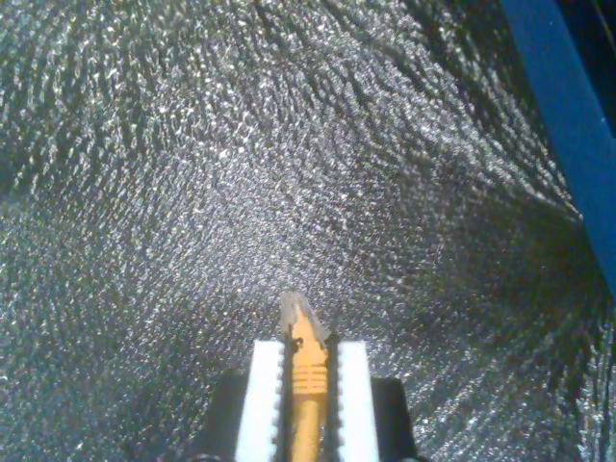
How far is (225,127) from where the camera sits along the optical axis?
0.432 meters

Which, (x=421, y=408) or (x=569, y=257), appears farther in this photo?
(x=569, y=257)

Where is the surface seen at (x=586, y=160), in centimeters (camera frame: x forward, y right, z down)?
(43.7, 20.1, -5.1)

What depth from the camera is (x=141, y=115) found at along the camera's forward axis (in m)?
0.427

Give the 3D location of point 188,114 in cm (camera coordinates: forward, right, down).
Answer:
(43.1, -9.3, -8.4)

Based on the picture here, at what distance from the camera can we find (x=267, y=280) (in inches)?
16.03

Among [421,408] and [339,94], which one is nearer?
[421,408]

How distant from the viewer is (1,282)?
0.394m

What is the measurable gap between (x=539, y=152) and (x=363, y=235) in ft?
0.498

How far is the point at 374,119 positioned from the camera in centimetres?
44.3

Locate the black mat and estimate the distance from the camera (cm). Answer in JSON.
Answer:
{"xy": [241, 173], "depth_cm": 42.5}

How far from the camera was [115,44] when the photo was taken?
437 mm

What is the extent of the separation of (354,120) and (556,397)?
0.240m

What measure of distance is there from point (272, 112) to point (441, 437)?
256 millimetres

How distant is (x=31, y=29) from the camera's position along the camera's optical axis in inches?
17.11

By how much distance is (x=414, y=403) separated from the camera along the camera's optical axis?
1.286 feet

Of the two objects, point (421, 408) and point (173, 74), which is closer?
point (421, 408)

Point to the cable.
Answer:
(305,378)

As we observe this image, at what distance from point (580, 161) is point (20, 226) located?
404 millimetres
